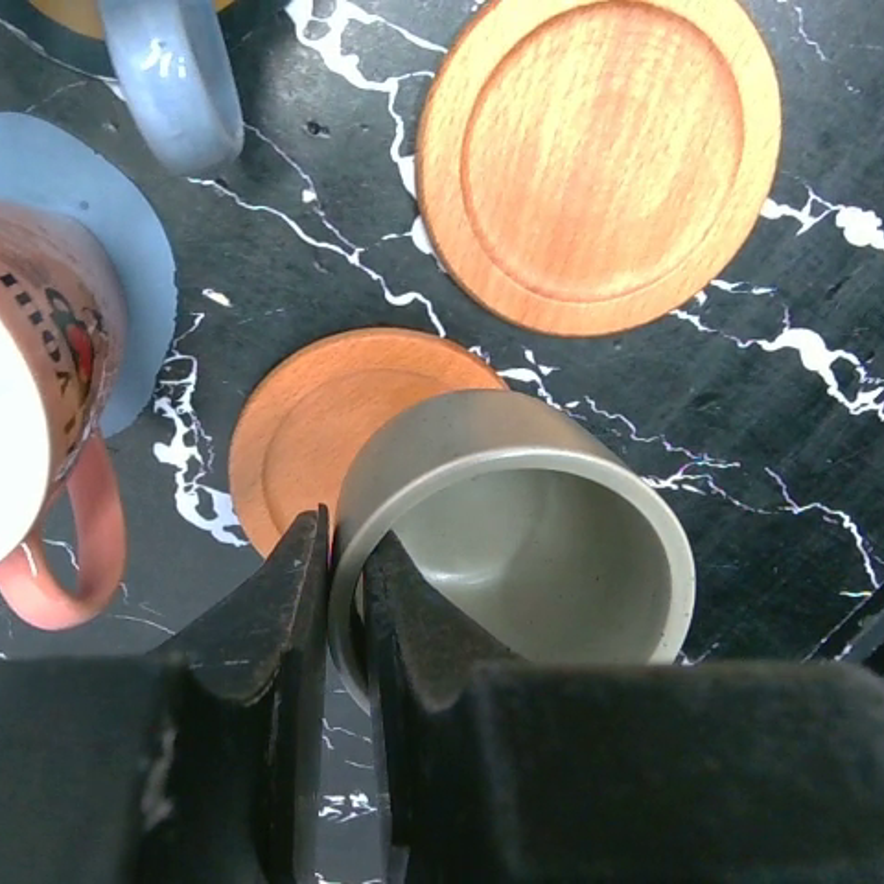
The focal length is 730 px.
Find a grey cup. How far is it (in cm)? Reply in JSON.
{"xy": [520, 516], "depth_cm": 16.8}
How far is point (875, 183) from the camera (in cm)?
18.6
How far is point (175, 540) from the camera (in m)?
0.229
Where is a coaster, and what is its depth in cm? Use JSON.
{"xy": [601, 133], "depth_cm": 17.6}
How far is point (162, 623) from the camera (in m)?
0.242
